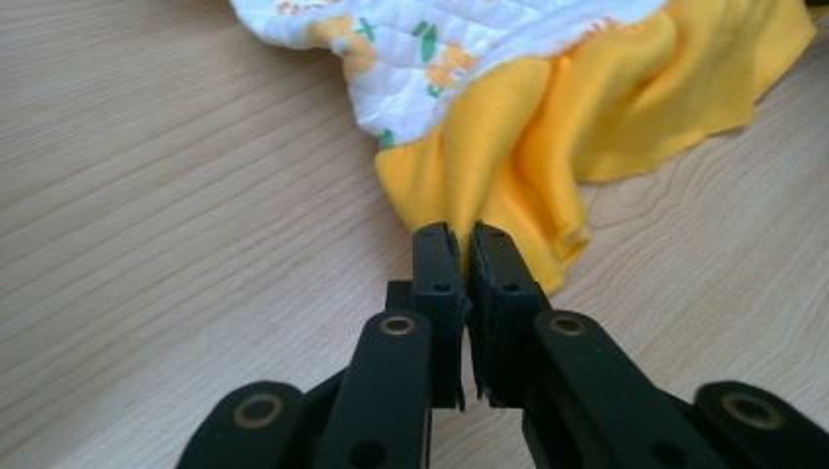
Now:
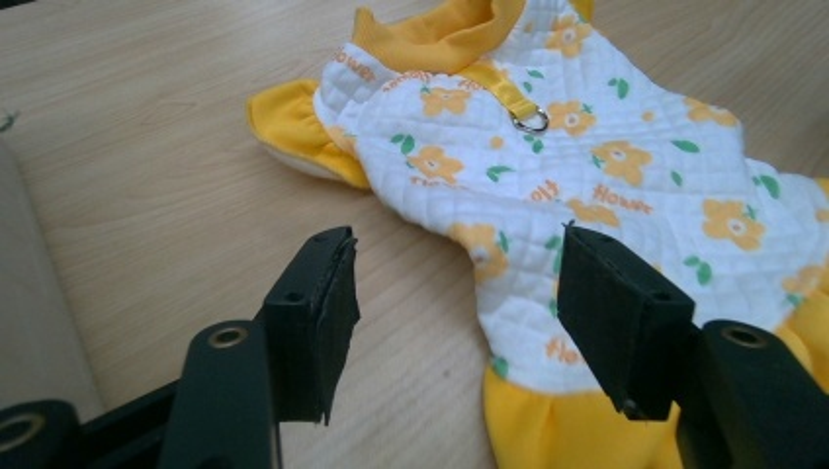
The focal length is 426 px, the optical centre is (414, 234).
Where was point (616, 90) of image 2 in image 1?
out of view
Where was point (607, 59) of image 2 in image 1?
out of view
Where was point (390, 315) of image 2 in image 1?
[271, 156]
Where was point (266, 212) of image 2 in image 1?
[140, 40]
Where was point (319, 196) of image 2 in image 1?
[206, 29]
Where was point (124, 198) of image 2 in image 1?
out of view
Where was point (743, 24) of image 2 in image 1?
out of view
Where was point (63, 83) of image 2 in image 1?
out of view
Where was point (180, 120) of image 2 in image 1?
out of view
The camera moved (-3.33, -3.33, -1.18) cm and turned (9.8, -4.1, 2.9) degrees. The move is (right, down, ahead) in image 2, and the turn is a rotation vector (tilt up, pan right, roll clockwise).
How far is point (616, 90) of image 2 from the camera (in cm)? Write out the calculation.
Same point in image 1: out of view, so can't triangulate
Depth ≈ 25.2 cm
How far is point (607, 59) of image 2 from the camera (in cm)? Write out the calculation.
Same point in image 1: out of view, so can't triangulate
Depth ≈ 26.1 cm
